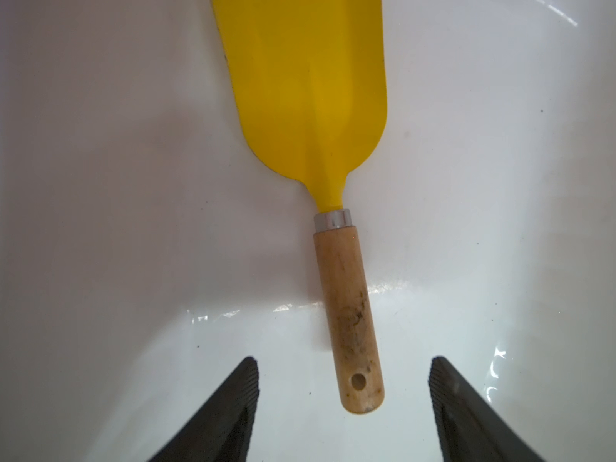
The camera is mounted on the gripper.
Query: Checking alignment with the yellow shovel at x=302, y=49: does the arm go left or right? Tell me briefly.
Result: Left.
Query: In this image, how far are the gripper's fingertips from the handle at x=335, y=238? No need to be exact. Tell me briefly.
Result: approx 0.05 m
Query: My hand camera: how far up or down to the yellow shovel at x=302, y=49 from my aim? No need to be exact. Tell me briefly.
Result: Roughly 0.10 m up.
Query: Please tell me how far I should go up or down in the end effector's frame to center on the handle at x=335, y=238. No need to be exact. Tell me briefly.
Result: You'd move 0.03 m up.
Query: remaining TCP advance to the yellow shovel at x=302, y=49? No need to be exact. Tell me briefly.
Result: Looks like 0.06 m.
